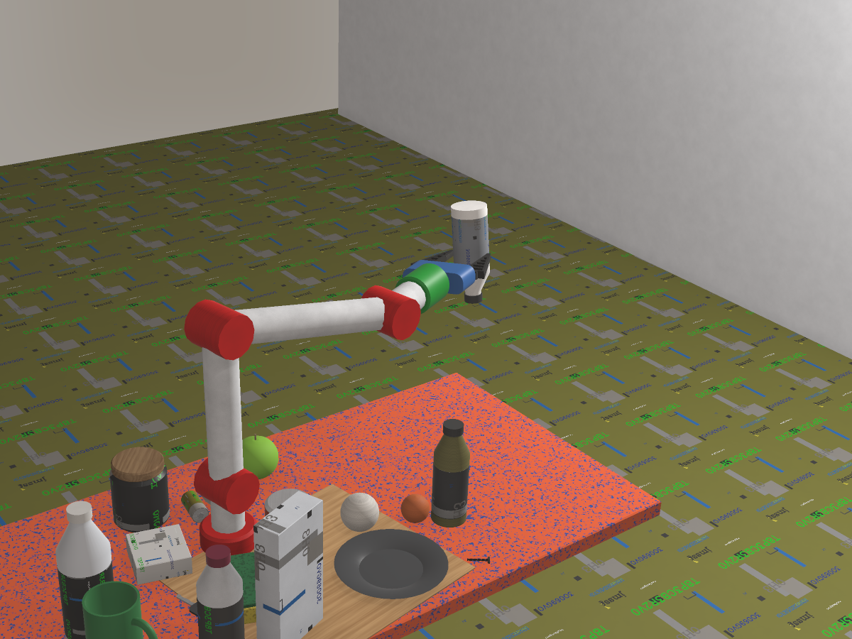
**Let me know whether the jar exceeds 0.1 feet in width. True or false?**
true

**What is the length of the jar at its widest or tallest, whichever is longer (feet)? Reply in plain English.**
The actual length of the jar is close to 0.4 feet.

